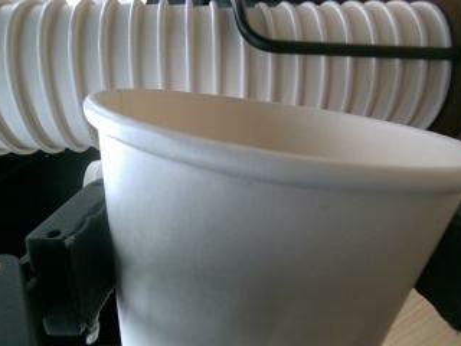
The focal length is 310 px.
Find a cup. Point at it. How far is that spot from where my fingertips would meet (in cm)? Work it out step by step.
Where the fingertips would meet: at (255, 191), depth ≈ 11.2 cm
Cup: at (271, 237), depth ≈ 5.1 cm
Ahead = object depth − fingertip depth = 5.1 − 11.2 = -6.1 cm
Right of the fingertips ≈ -0.2 cm
Down from the fingertips ≈ 0.4 cm
Distance = √(ahead² + right² + down²) = √((-6.1)² + (-0.2)² + 0.4²) = 6.1 cm
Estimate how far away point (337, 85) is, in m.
0.164
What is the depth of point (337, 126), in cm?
11.7
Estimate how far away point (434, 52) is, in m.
0.159
